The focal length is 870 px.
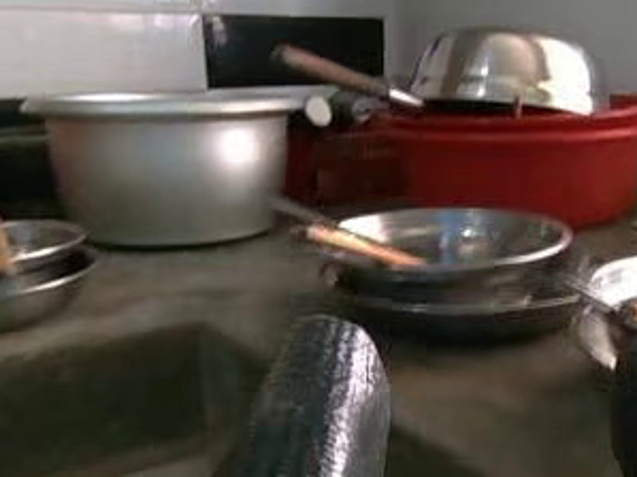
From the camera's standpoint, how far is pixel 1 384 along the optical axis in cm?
48.0

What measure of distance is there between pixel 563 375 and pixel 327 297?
0.198m

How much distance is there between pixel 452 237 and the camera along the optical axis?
56.0 cm

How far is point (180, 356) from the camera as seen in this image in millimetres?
529

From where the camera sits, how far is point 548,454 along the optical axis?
0.328 metres

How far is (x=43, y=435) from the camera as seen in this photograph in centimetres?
49.6

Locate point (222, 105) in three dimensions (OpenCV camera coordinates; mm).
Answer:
(-73, -104, 697)

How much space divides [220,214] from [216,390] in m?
0.234

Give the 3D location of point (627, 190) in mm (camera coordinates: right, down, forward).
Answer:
(282, -45, 764)

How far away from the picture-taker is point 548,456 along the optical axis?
1.068 ft

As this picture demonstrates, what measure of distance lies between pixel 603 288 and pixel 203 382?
0.258 m

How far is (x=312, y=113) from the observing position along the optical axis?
83.2cm

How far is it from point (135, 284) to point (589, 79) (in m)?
0.428

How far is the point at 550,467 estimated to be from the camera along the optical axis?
0.318 metres

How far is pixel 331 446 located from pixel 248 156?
0.666m

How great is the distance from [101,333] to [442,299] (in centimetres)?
20.0

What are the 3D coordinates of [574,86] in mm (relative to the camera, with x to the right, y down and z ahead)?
(225, -135, 748)

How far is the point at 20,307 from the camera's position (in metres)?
0.515
